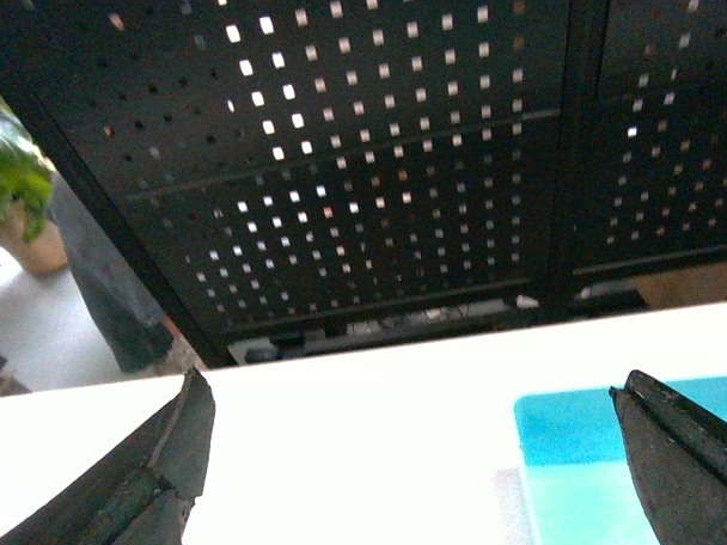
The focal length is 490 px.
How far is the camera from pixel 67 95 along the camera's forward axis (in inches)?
22.17

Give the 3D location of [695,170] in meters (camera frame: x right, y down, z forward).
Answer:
(0.460, -0.142, 0.662)

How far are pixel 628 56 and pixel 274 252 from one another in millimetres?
519

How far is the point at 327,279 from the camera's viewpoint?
76.7 centimetres

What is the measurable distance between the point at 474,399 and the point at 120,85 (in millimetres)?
515

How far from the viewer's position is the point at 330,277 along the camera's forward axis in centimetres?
76.6

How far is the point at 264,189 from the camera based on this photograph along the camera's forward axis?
2.156 ft

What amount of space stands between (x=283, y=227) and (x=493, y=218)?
0.992ft

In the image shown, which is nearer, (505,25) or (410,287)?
(505,25)

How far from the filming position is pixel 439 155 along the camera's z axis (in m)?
0.631

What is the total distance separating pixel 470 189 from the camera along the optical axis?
26.31 inches

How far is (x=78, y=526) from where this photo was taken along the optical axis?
0.209ft

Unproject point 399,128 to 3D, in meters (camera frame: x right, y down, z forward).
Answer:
(0.045, -0.178, 0.601)

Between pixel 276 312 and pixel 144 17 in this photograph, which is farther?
pixel 276 312

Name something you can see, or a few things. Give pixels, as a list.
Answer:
- green plant [5,187]

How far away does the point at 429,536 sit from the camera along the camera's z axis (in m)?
0.362

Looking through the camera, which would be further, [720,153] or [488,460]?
[720,153]

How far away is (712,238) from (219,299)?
30.91 inches
